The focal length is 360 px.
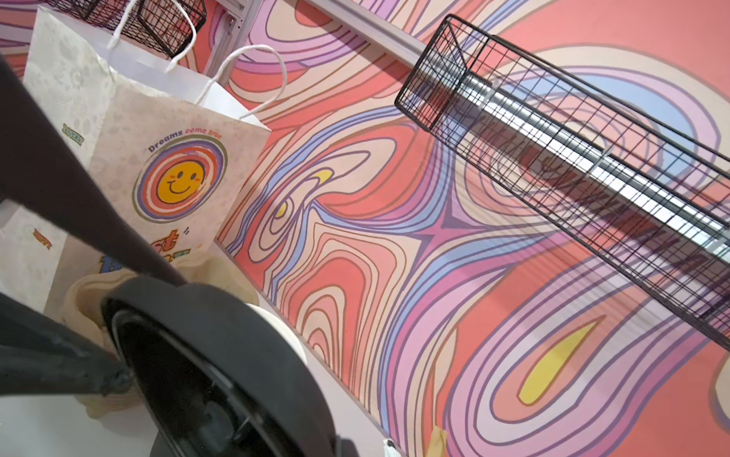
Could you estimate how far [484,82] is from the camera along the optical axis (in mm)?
514

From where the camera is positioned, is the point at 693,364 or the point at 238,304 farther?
the point at 693,364

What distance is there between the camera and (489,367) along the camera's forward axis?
552mm

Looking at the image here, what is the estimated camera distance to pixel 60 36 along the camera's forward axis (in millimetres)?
284

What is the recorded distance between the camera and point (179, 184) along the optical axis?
386 millimetres

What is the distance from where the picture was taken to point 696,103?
0.484 metres

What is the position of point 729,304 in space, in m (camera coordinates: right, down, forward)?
(0.374, 0.077, 0.431)

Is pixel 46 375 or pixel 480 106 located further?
pixel 480 106

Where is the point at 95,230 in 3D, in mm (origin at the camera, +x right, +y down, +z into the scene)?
(-71, 1, 85)

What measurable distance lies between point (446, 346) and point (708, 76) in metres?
0.428

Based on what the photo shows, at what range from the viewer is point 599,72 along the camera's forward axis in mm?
515

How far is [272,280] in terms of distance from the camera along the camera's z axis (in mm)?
688

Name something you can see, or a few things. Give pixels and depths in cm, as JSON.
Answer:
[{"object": "lid", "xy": [226, 382], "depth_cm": 7.8}]

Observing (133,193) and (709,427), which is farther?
(709,427)

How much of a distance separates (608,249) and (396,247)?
0.276m

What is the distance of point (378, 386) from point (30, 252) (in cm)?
51.7

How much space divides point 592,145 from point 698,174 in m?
0.113

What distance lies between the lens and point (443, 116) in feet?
1.891
